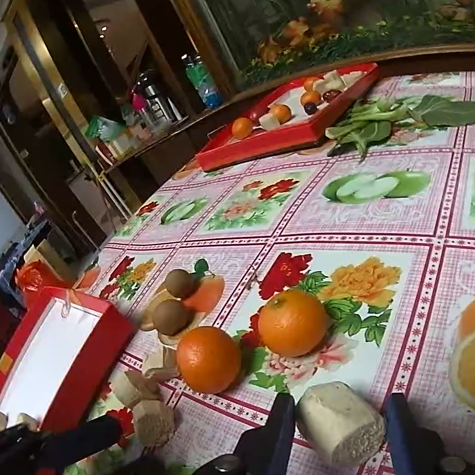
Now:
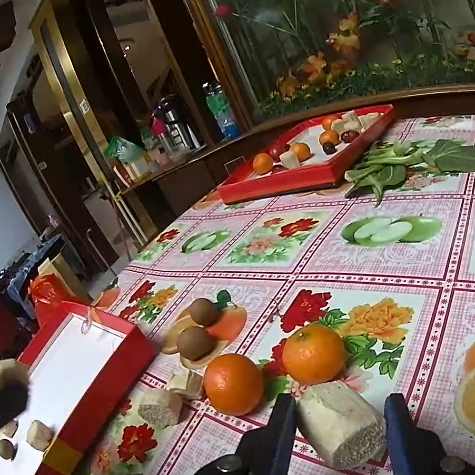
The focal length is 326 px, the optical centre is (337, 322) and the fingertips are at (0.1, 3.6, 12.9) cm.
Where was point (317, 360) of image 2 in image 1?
[296, 329]
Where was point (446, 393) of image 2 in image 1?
[439, 360]
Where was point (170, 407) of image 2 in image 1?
[147, 387]
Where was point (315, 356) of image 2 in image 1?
[293, 324]
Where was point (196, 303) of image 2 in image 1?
[172, 275]
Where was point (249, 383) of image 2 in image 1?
[226, 358]
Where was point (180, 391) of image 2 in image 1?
[158, 369]
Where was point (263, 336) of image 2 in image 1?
[240, 305]
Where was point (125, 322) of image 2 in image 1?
[103, 301]
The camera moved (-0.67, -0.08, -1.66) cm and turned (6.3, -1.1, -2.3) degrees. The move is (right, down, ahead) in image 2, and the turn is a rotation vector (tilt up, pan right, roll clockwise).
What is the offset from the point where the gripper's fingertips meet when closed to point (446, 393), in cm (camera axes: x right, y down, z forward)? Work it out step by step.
Same point in image 1: (439, 360)
Lens distortion: too large to triangulate
Depth ~ 15.0 cm
Right of the camera ~ 5.3 cm
Down from the camera ~ 3.4 cm
From the fingertips = (right, down, depth) - fingertips = (5.3, 3.4, 15.0) - (0.1, 3.6, 12.9) = (5.2, -0.2, 2.1) cm
Between the fingers? no
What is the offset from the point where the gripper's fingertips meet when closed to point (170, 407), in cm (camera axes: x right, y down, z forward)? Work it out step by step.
Same point in image 1: (147, 387)
Lens distortion: too large to triangulate
Depth ~ 17.5 cm
Right of the camera ~ -10.2 cm
Down from the camera ~ 5.2 cm
From the fingertips = (right, down, depth) - fingertips = (-10.2, 5.2, 17.5) - (0.1, 3.6, 12.9) = (-10.3, 1.6, 4.6) cm
Between the fingers? no
